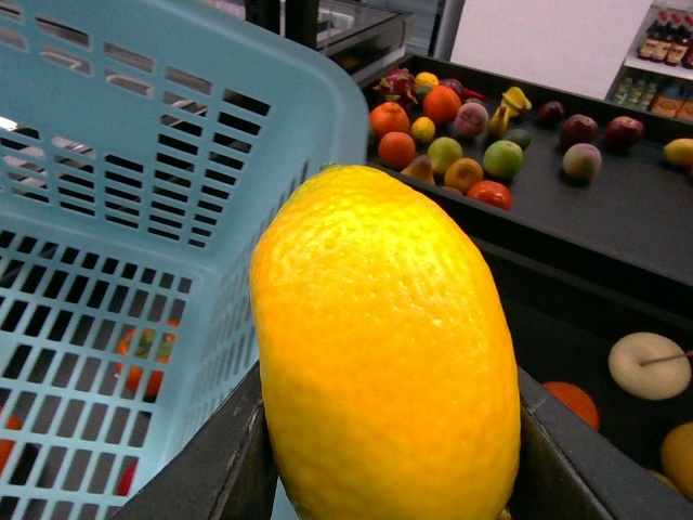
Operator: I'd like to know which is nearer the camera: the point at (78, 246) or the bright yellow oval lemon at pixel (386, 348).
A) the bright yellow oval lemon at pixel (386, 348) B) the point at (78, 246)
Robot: A) the bright yellow oval lemon at pixel (386, 348)
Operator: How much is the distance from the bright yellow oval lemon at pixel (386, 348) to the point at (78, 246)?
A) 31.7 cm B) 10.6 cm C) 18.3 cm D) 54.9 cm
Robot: A) 31.7 cm
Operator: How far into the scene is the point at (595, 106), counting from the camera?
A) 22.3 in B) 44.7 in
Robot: B) 44.7 in
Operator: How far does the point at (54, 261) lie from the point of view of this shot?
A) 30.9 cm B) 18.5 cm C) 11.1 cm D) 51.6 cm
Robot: A) 30.9 cm
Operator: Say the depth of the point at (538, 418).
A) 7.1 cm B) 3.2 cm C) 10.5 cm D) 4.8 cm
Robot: A) 7.1 cm
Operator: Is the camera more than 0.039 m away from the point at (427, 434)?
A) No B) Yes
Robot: B) Yes
